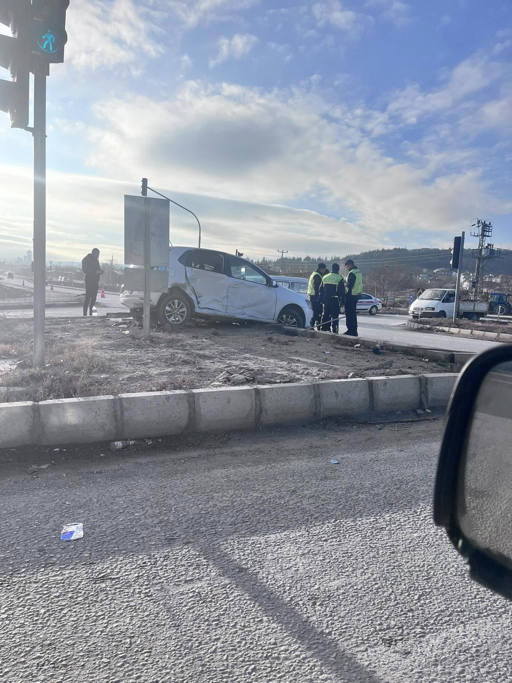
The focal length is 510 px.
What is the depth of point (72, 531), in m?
2.730
